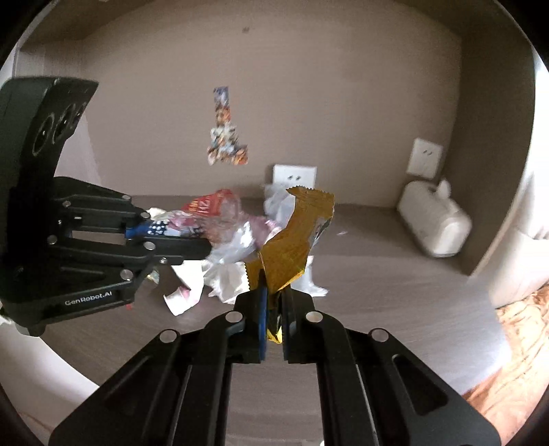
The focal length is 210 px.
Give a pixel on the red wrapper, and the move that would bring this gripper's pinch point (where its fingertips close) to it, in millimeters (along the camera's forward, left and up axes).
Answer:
[206, 208], offset (-4, 42, 47)

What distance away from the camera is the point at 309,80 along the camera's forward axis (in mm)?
306

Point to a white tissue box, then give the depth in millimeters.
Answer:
[434, 228], 298 millimeters

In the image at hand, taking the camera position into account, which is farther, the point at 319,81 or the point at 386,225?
the point at 386,225

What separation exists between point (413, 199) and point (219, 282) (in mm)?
396

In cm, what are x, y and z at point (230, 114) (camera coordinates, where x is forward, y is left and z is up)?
(35.2, 8.1, 21.0)

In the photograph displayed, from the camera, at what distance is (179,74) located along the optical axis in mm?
300

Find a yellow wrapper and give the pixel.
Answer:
[299, 237]

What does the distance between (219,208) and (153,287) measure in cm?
20.7

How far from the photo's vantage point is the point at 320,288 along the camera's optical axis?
0.264 metres

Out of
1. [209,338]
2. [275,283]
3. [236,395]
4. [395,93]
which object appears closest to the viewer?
[209,338]

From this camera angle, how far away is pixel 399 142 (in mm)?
353

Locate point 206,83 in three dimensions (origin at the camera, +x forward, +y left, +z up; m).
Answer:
(0.315, 0.124, 0.265)

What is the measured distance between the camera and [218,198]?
0.130 metres

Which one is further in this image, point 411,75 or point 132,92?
point 132,92

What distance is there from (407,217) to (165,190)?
554 mm

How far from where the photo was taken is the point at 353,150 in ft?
1.238

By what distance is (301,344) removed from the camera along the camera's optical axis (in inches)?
2.64

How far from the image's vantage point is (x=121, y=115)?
0.342m

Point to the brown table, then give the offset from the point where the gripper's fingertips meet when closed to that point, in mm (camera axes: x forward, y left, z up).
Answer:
(377,274), offset (157, -158, -39)

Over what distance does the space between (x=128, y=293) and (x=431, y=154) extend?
536 millimetres
